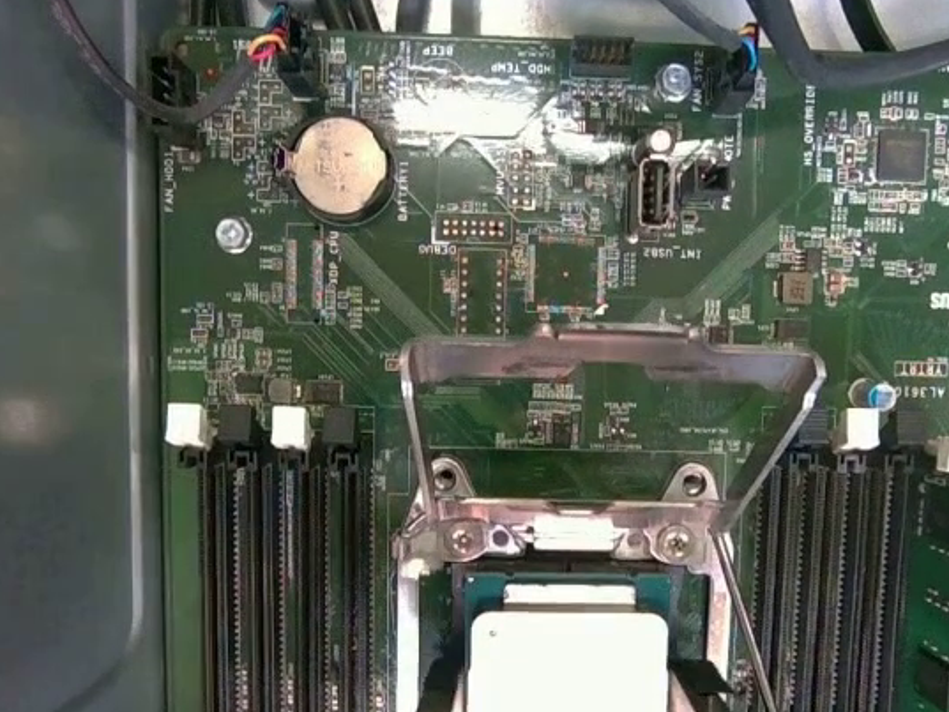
For a robot that picked up the coin battery, which way would it carry it to reach the cpu, left or right in the frame?
right
which direction does the coin battery need to be dragged to reach the green motherboard at 546,313, right or left?
right
Say whether the green motherboard at 546,313 appears up or down from the cpu in the image.
up
Robot gripper fingers open to 5 cm: is the coin battery too wide to fit between them?
Nope
Down or up in the picture: which way must the coin battery go to end up at the green motherboard at 546,313?
down
